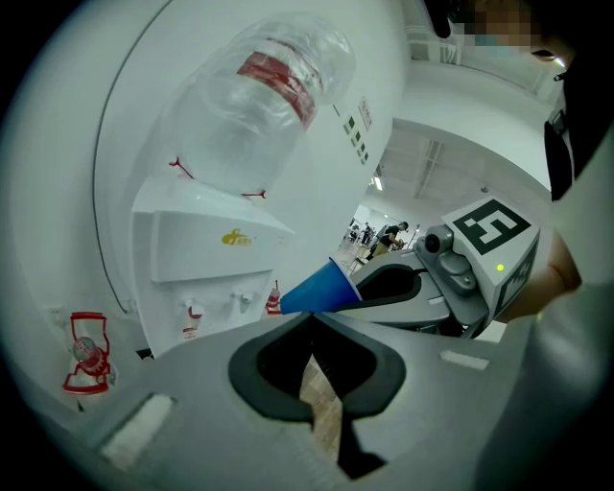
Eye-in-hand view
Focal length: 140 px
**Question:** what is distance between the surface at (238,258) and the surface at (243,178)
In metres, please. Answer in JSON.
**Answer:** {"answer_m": 0.151}

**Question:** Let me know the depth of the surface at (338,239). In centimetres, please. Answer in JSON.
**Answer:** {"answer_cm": 141.1}

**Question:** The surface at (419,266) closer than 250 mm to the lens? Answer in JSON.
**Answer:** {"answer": true}

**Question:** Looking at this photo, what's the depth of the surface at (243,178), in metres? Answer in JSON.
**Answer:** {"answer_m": 0.251}

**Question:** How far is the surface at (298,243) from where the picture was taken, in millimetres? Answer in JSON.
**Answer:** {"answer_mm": 898}

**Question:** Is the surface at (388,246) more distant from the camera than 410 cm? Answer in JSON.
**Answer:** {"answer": false}

